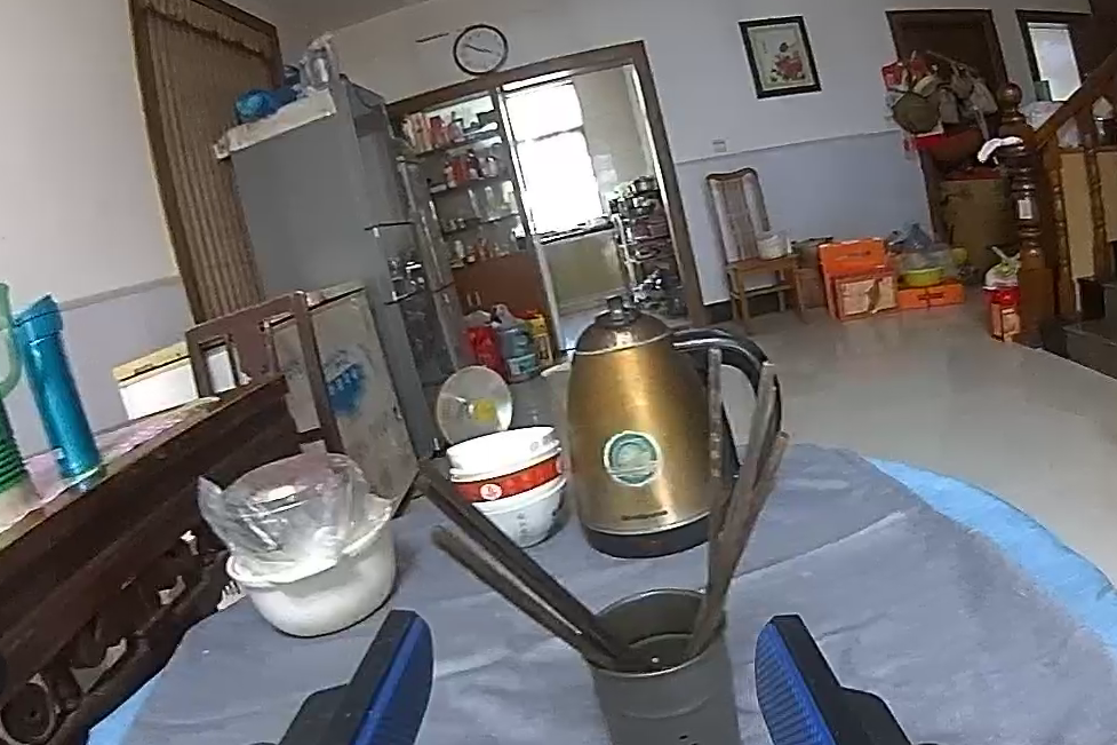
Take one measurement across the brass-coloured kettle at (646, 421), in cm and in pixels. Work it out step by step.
Actual span ≈ 22.4 cm
Edge pixels: (603, 552), (677, 332)
Span in pixels = √((677 − 603)² + (552 − 332)²) = 232 px
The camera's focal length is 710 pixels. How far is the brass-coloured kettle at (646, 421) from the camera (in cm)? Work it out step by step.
Depth = focal length × actual span ÷ span in pixels = 710 × 22.4 ÷ 232 = 68.6 cm
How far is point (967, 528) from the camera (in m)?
0.533
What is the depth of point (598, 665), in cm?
35.8
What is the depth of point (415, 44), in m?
4.256
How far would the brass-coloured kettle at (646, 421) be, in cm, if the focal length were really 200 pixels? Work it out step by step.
Depth = focal length × actual span ÷ span in pixels = 200 × 22.4 ÷ 232 = 19.3 cm
